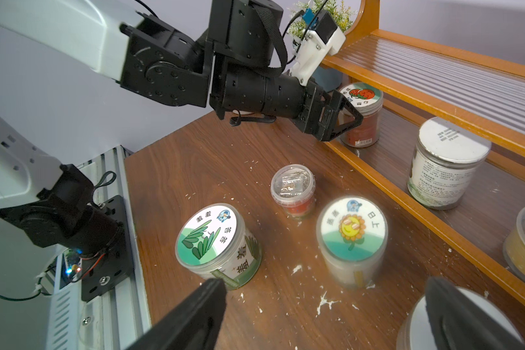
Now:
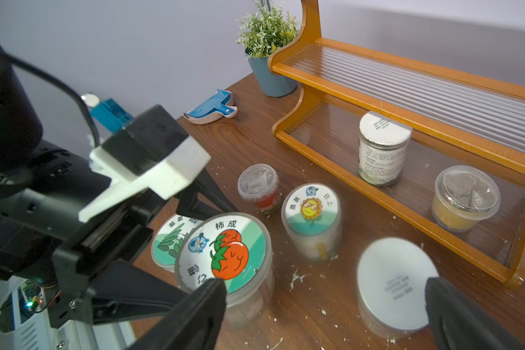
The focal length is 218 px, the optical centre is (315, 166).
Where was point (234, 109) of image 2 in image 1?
hidden
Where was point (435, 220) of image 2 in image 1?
[506, 263]
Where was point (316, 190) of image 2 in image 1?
[359, 205]
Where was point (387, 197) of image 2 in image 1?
[443, 225]
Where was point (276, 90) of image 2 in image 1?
[321, 84]
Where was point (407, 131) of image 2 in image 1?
[484, 148]
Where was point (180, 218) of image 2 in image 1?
[208, 213]
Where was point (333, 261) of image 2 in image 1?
[370, 291]
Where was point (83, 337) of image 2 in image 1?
[107, 316]
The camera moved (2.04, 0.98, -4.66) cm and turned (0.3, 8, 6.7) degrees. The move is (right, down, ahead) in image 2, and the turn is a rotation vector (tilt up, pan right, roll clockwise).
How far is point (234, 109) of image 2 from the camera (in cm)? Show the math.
In image 1: hidden, so can't triangulate
Depth ≈ 59.0 cm
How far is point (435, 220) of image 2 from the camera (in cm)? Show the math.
In image 1: (506, 263)
Lens distortion: small, but non-square pixels can throw off triangulation
Depth ≈ 36.2 cm
